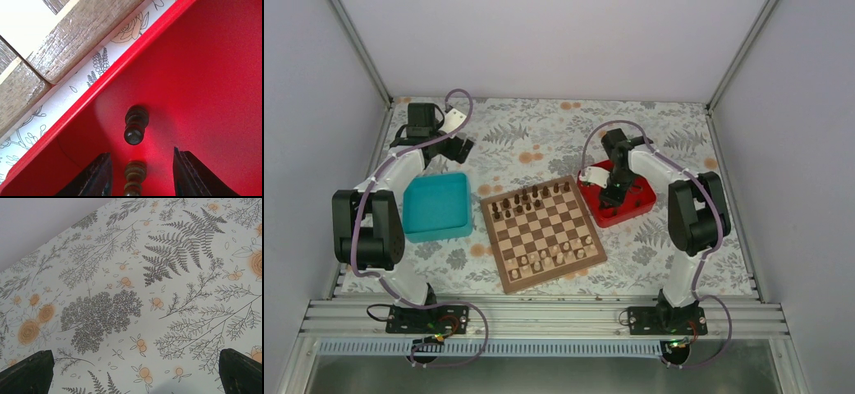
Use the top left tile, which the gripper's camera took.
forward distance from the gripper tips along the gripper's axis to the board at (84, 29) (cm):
1.9
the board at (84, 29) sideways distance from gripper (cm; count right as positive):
-3.0
